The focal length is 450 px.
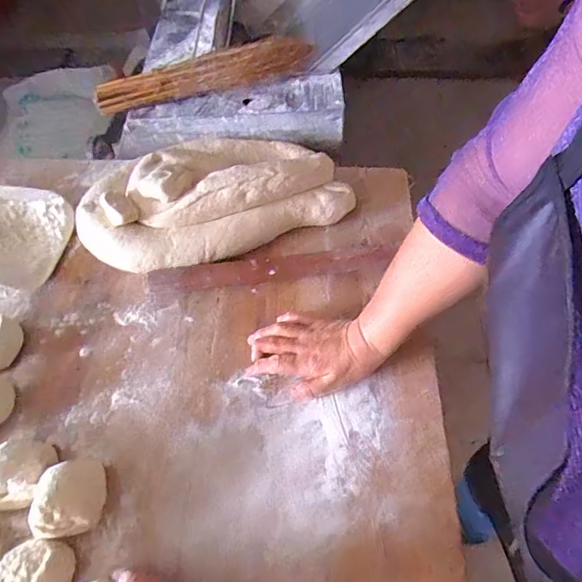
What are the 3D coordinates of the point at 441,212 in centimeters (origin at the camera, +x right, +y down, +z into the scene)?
(14.2, -7.4, 41.5)

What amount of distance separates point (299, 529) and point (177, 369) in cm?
22.9

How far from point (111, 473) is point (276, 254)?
33.1cm

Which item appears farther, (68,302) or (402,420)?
(68,302)

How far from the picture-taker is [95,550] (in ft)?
1.470

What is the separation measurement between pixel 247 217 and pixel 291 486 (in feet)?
1.141

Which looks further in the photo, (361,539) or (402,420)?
(402,420)

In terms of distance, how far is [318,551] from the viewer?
450 mm

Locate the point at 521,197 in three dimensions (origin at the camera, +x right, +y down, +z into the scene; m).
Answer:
(0.142, -0.058, 0.272)

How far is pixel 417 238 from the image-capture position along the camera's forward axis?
1.484 feet

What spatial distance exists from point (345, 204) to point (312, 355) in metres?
0.253

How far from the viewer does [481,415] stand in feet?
4.027

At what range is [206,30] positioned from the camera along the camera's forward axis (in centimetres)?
83.5

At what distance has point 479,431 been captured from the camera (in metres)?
1.223

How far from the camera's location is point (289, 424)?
519 millimetres

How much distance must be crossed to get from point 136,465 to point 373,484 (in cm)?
25.7

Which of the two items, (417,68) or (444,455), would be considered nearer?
(444,455)

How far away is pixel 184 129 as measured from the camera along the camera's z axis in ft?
2.334

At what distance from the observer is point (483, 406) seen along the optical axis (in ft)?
4.060

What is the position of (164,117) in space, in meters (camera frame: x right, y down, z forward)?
(-0.198, -0.273, 0.699)

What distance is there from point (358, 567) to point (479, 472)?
1.320 ft

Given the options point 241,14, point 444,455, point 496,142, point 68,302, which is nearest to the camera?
point 496,142

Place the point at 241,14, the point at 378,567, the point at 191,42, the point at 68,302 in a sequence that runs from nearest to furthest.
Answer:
the point at 378,567
the point at 68,302
the point at 191,42
the point at 241,14
